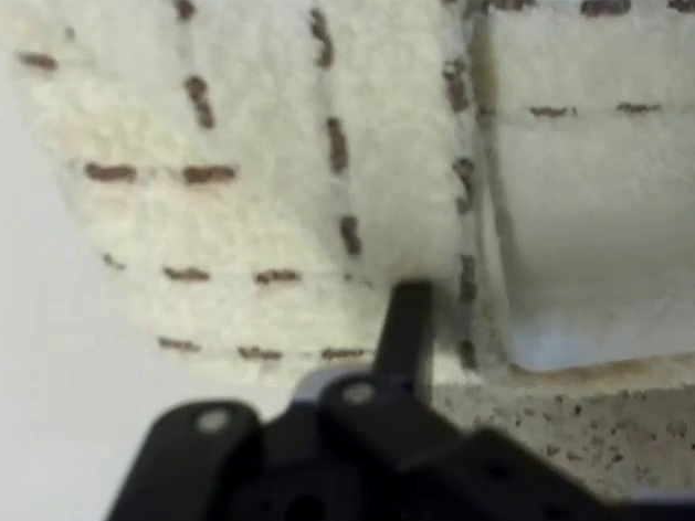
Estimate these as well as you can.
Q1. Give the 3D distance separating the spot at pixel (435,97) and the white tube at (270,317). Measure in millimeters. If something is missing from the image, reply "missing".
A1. missing

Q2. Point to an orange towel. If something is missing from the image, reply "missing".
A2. missing

